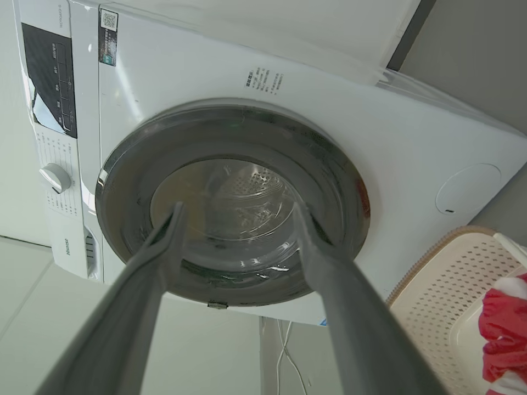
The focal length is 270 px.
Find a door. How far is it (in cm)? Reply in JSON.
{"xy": [226, 126], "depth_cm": 37.0}
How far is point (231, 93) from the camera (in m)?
0.392
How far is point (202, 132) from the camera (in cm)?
37.9
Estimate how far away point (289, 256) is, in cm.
59.8
